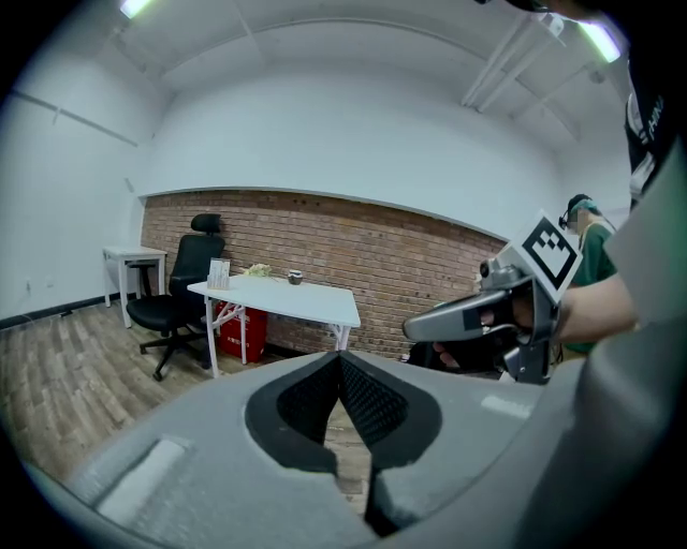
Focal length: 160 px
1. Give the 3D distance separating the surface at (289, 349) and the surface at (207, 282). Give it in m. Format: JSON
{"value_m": 1.002}
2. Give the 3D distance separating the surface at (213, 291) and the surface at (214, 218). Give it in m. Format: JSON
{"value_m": 0.939}
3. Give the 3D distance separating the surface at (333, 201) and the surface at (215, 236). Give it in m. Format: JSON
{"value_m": 1.143}
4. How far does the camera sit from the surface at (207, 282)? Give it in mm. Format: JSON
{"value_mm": 627}
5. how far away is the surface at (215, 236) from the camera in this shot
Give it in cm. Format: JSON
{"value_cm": 127.2}
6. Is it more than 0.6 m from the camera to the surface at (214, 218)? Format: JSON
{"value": true}
